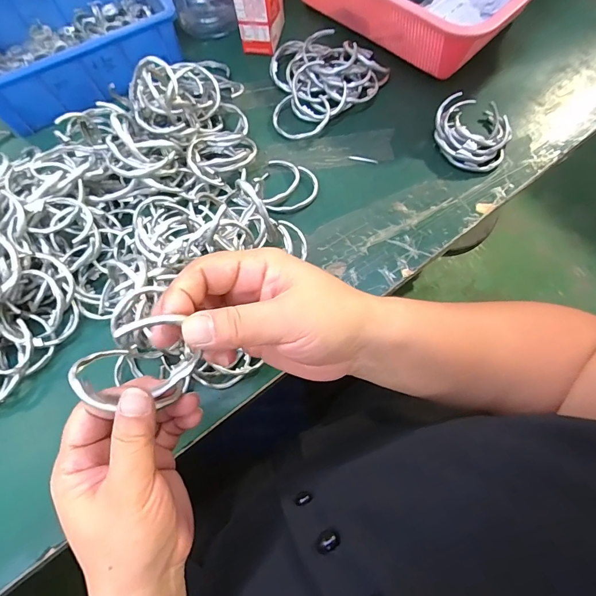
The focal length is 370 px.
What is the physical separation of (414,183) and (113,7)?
0.456 metres

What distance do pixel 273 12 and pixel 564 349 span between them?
0.477 m

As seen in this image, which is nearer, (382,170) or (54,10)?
(382,170)

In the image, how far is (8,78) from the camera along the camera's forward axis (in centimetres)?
39.8

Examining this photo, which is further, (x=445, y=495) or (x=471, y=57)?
(x=471, y=57)

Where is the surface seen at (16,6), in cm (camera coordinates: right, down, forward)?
(-35.3, -36.5, 46.9)

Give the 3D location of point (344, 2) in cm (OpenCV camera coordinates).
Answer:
(5.5, -35.5, 44.8)

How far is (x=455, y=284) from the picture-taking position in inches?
43.57

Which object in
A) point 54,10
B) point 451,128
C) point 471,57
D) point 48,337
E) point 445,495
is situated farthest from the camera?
point 54,10

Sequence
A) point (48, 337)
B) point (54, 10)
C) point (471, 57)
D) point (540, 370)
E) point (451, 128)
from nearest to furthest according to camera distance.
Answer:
1. point (540, 370)
2. point (48, 337)
3. point (451, 128)
4. point (471, 57)
5. point (54, 10)

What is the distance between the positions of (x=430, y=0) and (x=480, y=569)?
1.799 ft

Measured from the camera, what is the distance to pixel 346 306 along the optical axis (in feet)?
0.650

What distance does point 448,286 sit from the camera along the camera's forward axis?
1.099m

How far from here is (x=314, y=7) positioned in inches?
19.01

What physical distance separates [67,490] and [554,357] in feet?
1.029

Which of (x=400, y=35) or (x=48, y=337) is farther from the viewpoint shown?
(x=400, y=35)

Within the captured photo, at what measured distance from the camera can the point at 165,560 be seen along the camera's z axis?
0.658 feet

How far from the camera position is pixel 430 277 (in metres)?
1.094

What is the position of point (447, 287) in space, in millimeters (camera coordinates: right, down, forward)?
(439, -29, 1097)

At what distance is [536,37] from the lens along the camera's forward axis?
0.443 m

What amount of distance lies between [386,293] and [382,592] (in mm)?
242

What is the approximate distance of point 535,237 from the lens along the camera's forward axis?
1.072 metres

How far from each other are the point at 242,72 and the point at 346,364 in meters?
0.420
